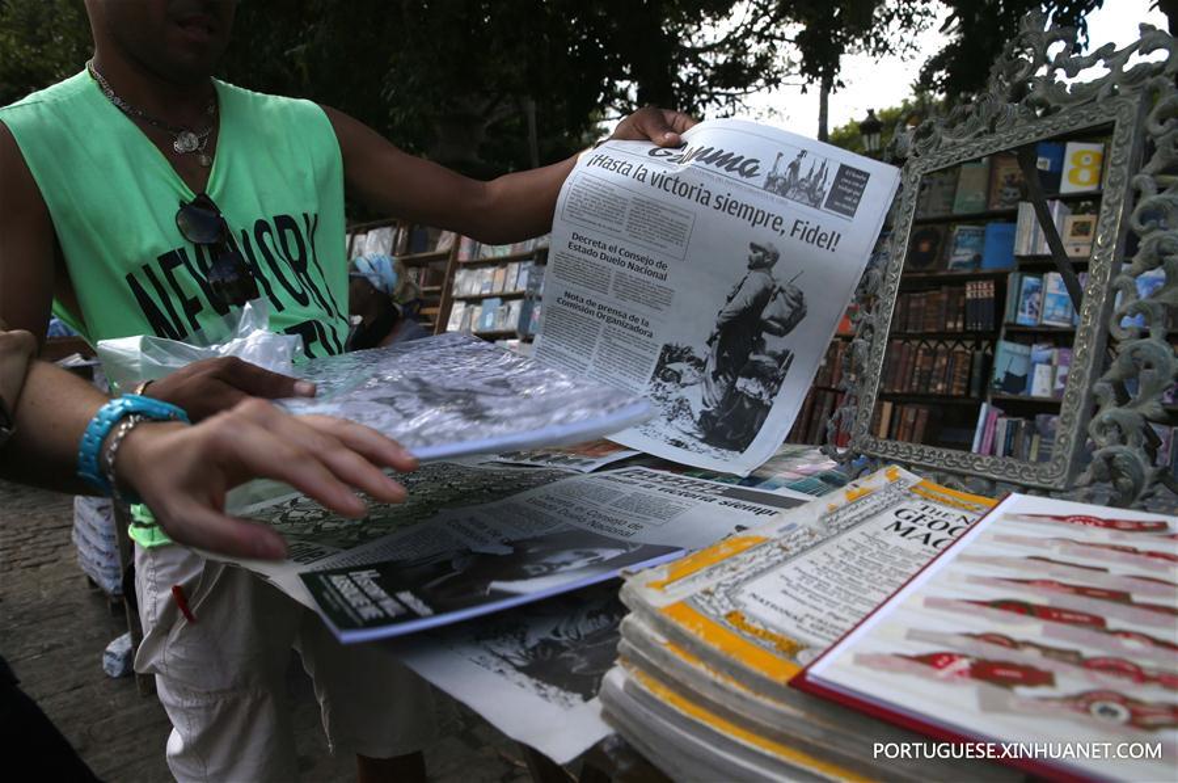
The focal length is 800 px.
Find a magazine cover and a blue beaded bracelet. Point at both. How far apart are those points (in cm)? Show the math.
Magazine cover: at (801, 575), depth ≈ 41.0 cm
Blue beaded bracelet: at (109, 422), depth ≈ 41.2 cm
Offset across the image ≈ 36.3 cm
Depth offset = 41.2 - 41.0 = 0.2 cm
Straight-line distance = √(offset across the image² + depth offset²) = √(36.3² + 0.2²) = 36.3 cm
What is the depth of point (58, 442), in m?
0.43
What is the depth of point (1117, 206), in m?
0.54
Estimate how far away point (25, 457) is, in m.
0.44
